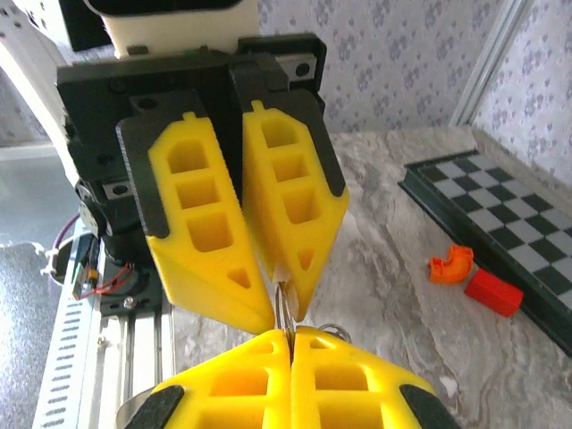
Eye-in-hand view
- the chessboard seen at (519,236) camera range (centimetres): 51.1
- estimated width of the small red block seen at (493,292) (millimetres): 38
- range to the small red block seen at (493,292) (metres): 0.446
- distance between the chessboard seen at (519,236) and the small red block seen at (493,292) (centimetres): 12.2
